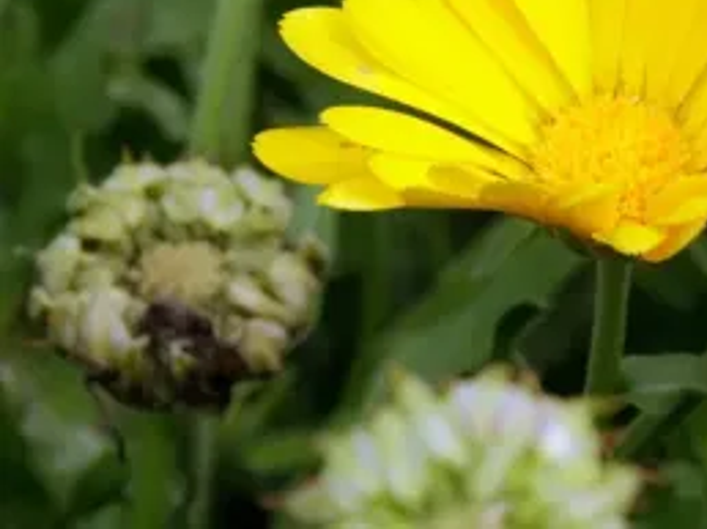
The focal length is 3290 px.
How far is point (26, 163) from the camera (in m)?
0.391
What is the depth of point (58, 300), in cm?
30.9
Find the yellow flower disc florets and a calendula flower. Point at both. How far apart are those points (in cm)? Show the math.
Yellow flower disc florets: at (612, 152), depth ≈ 30.6 cm
Calendula flower: at (585, 34), depth ≈ 30.8 cm
Gap in the image plane ≈ 1.1 cm
Depth gap = 30.8 − 30.6 = 0.2 cm
Distance = √(gap in the image plane² + depth gap²) = √(1.1² + 0.2²) = 1.1 cm
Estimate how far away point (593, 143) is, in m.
0.307
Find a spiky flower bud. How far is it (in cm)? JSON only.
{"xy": [176, 283], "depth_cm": 30.9}
